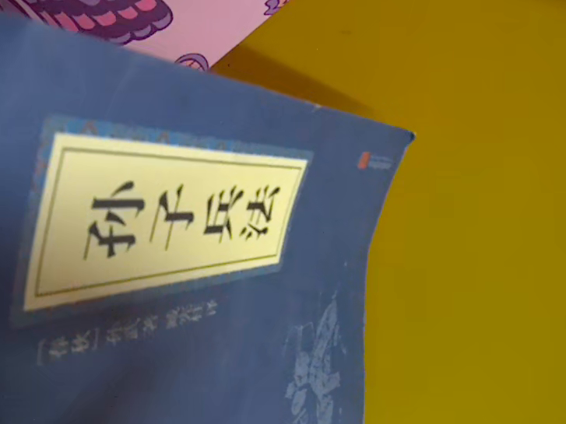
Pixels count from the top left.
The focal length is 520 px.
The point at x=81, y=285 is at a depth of 92 mm.
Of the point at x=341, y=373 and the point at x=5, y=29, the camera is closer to the point at x=5, y=29.
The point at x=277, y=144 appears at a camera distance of 143 mm.
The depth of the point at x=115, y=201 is 95 mm.
